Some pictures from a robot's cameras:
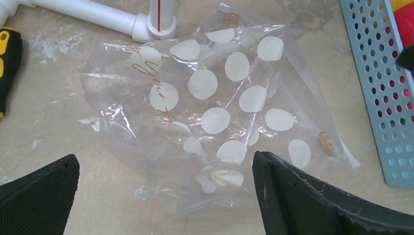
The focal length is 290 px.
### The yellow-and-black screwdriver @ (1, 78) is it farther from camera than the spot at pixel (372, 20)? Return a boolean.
False

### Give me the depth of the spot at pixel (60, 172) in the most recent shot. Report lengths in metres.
The camera is 0.111 metres from the spot at pixel (60, 172) in the most recent shot.

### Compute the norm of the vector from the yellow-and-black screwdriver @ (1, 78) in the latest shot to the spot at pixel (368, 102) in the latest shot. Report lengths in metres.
Around 0.447 metres.

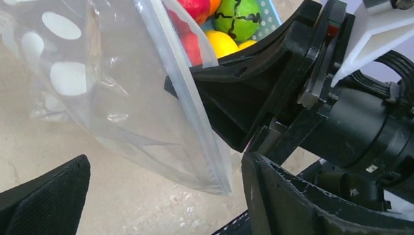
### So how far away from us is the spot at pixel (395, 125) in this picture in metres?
Depth: 0.159 metres.

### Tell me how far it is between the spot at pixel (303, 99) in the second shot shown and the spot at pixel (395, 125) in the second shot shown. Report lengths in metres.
Around 0.059 metres, point to point.

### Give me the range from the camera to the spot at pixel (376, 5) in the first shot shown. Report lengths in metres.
It's 0.356 metres away.

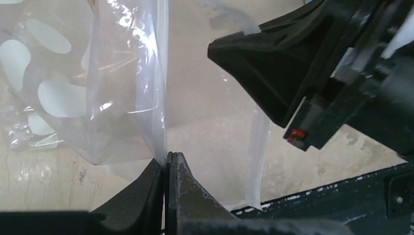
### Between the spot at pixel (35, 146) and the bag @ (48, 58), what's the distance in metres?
Roughly 0.093 metres in a straight line.

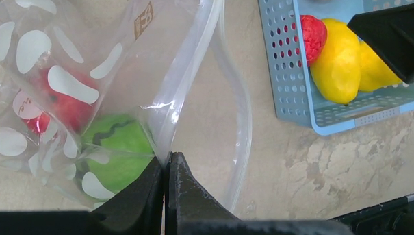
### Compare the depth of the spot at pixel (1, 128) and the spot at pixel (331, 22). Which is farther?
Probably the spot at pixel (331, 22).

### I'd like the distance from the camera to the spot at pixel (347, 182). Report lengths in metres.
Roughly 0.496 metres from the viewpoint.

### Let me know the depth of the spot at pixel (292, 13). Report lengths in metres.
Close to 0.349 metres.

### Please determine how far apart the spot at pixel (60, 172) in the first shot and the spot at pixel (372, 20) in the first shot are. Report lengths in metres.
Approximately 0.390 metres.

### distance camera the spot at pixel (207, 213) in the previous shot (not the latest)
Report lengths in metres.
Depth: 0.078 metres.

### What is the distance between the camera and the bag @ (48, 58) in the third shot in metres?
Looks like 0.282 metres.

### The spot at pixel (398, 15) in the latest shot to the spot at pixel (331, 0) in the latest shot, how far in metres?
It comes to 0.229 metres.

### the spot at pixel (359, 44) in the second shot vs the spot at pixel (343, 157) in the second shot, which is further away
The spot at pixel (343, 157) in the second shot is deeper.

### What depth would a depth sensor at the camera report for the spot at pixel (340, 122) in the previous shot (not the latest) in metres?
It's 0.147 metres away.

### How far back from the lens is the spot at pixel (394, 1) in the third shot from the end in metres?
About 0.117 metres from the camera.

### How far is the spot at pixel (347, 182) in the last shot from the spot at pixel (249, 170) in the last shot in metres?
About 0.187 metres.

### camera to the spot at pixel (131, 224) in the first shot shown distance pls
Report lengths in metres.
Roughly 0.325 metres from the viewpoint.

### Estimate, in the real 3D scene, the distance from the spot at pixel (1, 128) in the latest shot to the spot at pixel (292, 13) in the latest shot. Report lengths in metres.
Estimated: 0.349 metres.

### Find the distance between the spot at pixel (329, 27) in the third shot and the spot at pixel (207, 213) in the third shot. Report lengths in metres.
Just about 0.100 metres.

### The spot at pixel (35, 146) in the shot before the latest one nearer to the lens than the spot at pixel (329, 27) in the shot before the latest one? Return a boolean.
False

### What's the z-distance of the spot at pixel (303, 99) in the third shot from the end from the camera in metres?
0.138 metres from the camera.

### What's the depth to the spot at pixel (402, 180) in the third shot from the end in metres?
I'd estimate 0.166 metres.

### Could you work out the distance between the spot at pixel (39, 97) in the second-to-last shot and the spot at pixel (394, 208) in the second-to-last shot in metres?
Close to 0.526 metres.

